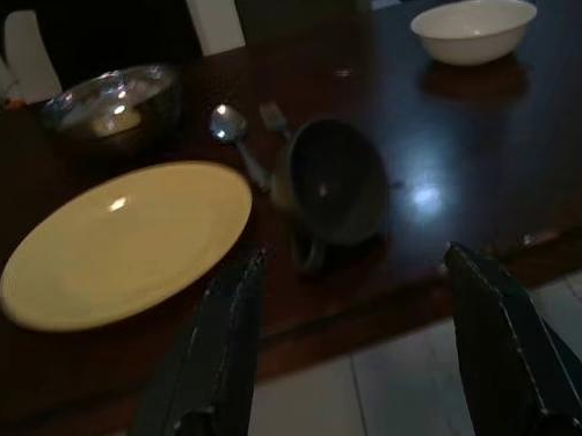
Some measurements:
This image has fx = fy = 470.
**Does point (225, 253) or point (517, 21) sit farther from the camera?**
Point (517, 21)

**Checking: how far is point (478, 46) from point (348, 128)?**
About 293 mm

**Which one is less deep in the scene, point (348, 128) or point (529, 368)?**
Point (529, 368)

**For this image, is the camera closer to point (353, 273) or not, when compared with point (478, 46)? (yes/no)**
Yes

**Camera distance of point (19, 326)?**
About 355 mm

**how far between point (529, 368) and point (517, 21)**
About 614 mm

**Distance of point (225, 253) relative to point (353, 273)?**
About 89 mm

